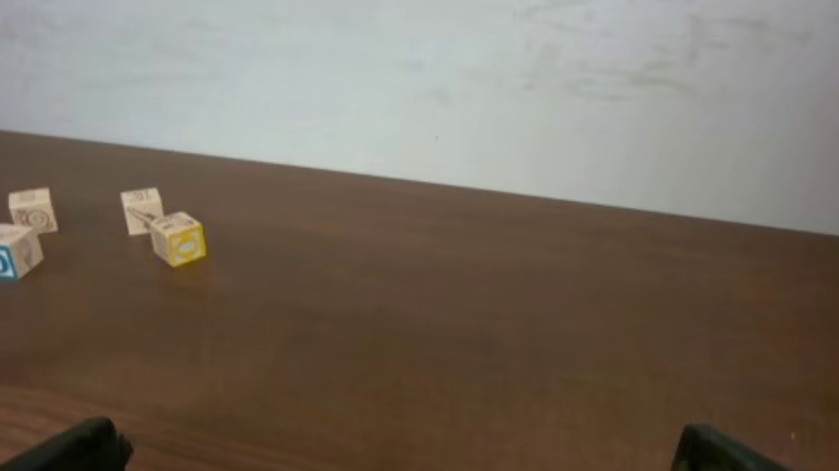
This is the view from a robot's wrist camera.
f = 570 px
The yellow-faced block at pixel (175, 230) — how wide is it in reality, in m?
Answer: 0.038 m
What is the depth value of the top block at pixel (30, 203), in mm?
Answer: 475 mm
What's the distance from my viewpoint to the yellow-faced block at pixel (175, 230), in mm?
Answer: 448 mm
